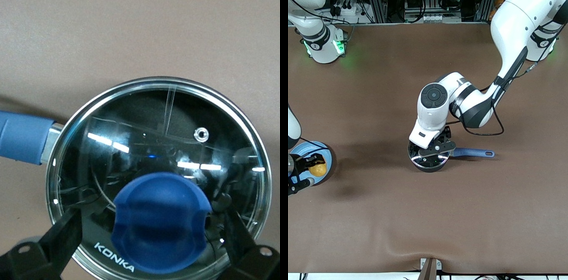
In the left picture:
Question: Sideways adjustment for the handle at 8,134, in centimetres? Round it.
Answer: My estimate is 11 centimetres left.

